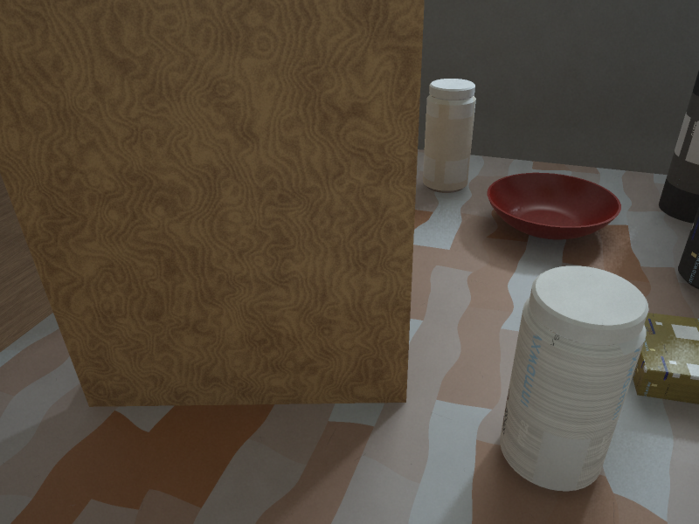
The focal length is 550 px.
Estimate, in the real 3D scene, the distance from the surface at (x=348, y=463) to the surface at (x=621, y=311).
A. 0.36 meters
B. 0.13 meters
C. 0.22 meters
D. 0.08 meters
C
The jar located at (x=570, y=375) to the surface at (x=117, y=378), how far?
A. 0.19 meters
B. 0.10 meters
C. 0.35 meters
C
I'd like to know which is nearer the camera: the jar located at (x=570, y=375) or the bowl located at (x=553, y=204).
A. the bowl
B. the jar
B
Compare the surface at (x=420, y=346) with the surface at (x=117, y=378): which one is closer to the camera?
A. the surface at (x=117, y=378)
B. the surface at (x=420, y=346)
A
